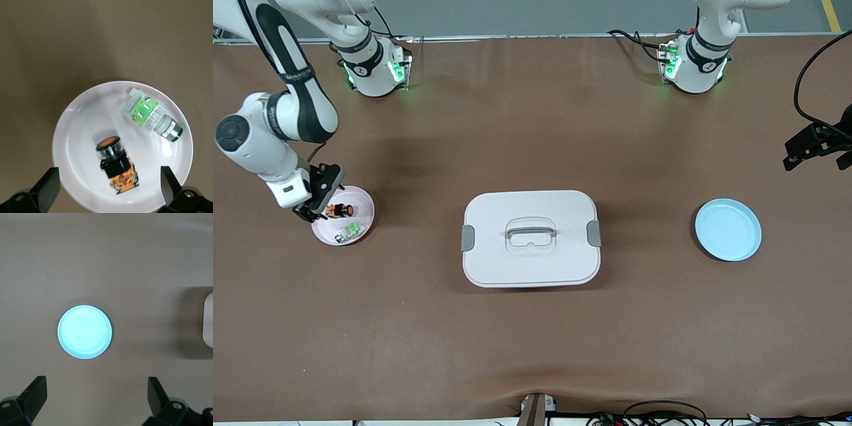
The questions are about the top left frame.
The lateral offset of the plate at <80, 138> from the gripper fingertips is 45 millimetres left.
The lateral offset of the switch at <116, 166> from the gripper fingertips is 5 millimetres right.
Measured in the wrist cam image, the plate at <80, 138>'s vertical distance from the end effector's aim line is 8 millimetres up.
